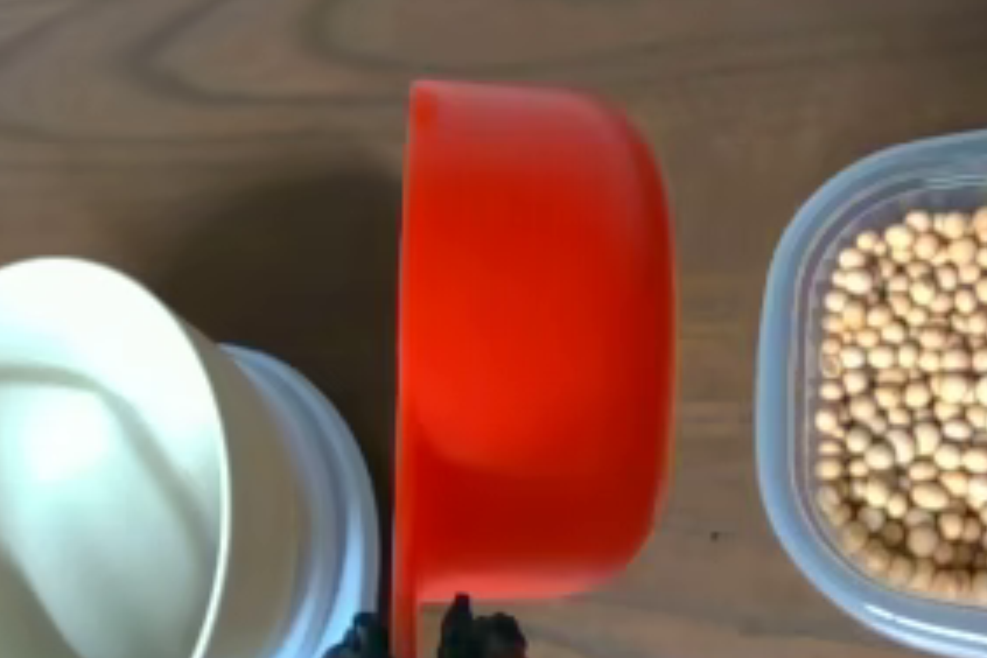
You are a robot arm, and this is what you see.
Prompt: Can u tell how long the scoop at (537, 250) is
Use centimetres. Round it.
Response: 5 centimetres.

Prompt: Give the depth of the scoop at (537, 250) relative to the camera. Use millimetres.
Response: 99 millimetres.

